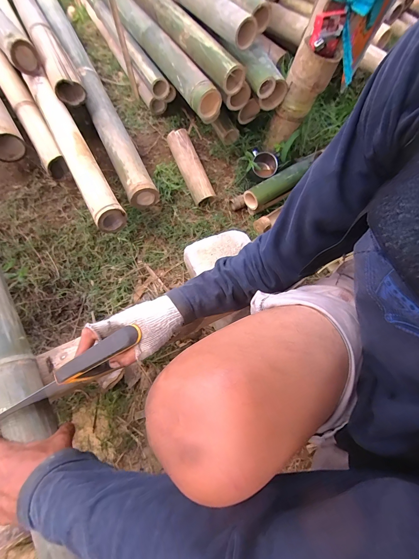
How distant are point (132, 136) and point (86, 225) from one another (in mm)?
331

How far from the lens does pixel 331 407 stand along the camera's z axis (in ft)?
0.876

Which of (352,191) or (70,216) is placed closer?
(352,191)

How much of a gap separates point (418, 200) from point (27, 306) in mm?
782

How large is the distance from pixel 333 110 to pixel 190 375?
45.74 inches

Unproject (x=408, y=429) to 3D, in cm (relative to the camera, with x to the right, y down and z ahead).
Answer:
(18.5, 13.9, 25.2)

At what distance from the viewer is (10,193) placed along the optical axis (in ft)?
2.378

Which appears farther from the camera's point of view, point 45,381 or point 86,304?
point 86,304

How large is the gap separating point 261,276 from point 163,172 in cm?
53.9

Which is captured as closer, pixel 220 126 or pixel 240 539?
pixel 240 539

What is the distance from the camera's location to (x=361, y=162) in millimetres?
294

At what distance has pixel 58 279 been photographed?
0.693 m

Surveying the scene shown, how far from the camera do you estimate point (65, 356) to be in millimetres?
479

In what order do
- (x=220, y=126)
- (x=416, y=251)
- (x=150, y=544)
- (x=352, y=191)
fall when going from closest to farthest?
(x=416, y=251)
(x=150, y=544)
(x=352, y=191)
(x=220, y=126)

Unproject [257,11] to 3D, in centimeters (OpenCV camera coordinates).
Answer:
(11.4, -64.0, 64.8)

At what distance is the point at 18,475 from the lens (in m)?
0.332

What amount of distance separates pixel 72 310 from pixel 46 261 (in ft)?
0.469

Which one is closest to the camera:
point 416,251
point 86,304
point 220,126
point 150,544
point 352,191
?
point 416,251

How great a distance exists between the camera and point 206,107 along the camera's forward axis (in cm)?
67.7

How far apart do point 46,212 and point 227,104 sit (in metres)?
0.559

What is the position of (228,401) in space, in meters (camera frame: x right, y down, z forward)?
(0.013, 0.079, 0.177)

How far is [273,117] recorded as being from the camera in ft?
2.569

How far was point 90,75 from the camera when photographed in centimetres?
80.8
